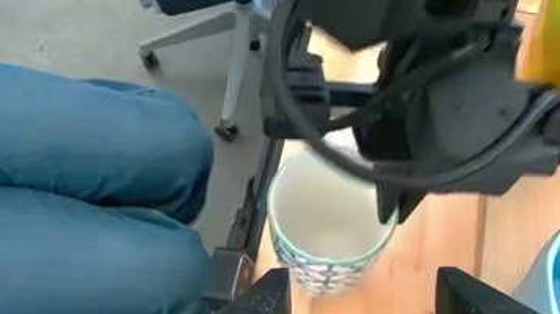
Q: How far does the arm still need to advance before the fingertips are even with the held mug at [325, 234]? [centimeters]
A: roughly 22 centimetres
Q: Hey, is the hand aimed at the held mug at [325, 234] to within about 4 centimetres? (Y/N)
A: N
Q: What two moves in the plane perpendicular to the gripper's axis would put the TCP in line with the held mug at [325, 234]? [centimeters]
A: 1 centimetre to the left, then 9 centimetres down
